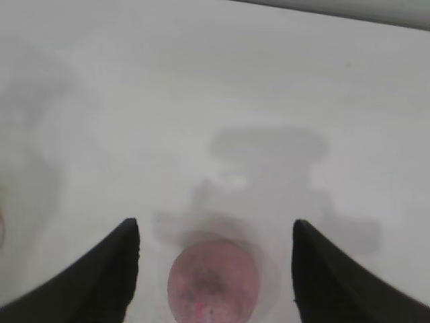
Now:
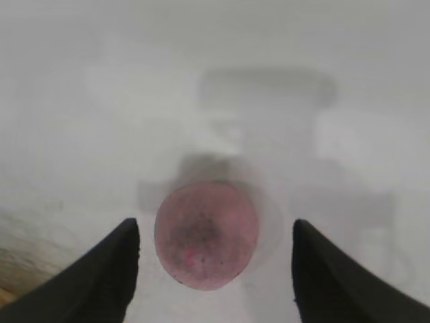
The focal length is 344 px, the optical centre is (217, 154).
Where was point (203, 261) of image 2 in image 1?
[211, 313]
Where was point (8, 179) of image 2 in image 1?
[36, 239]
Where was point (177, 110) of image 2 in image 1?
[187, 178]
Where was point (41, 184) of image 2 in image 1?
[66, 243]
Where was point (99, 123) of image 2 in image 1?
[120, 189]
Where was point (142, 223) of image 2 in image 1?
[154, 278]
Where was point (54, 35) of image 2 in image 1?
[86, 116]
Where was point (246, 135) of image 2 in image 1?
[247, 199]
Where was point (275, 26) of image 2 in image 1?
[269, 111]
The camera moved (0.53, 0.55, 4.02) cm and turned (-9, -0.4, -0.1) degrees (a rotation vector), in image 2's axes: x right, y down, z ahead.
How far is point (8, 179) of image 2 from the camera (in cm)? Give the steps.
Match in image 1: (36, 239)
Lens distortion: small
With the camera's turn undone = (36, 239) rotated by (9, 0.4, 0.1) degrees = (44, 183)
Shift in x = 44 - 8 = 36 px
Pixels from centre = 44 - 217 = -173 px
Depth = (focal length * move right - pixels from centre * move ahead) / shift = (344 * 0.53 - (-173) * 4.02) / 36 = (182.32 - (-695.46)) / 36 = 877.78 / 36 = 24.4 cm
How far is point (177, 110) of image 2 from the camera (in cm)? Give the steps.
Match in image 1: (187, 178)
Lens distortion: small
With the camera's turn undone = (187, 178) rotated by (9, 0.4, 0.1) degrees = (189, 124)
Shift in y = 124 - 110 = 14 px
Pixels from centre = 124 - 154 = -30 px
Depth = (focal length * move down - pixels from centre * move ahead) / shift = (344 * 0.55 - (-30) * 4.02) / 14 = (189.2 - (-120.6)) / 14 = 309.8 / 14 = 22.1 cm
